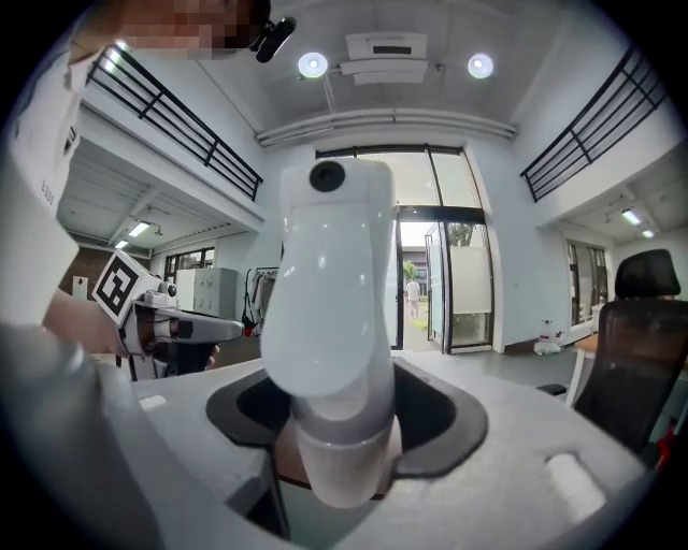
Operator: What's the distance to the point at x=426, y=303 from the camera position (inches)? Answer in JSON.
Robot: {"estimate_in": 116.9}
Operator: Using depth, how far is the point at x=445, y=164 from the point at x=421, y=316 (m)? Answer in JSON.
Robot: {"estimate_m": 3.235}
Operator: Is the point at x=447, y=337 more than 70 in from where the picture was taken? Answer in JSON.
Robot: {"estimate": true}
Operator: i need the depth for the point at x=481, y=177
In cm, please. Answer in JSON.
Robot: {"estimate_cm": 233.3}
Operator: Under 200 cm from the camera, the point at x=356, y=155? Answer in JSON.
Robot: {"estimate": false}
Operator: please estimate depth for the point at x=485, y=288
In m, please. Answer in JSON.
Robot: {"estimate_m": 2.420}
